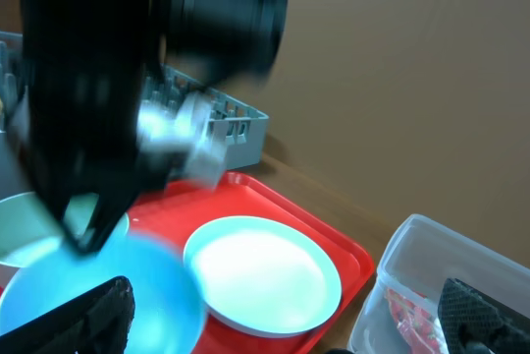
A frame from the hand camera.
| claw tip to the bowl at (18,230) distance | 33.3 centimetres |
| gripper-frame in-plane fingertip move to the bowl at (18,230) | 26.0 centimetres left / 10.3 centimetres down |
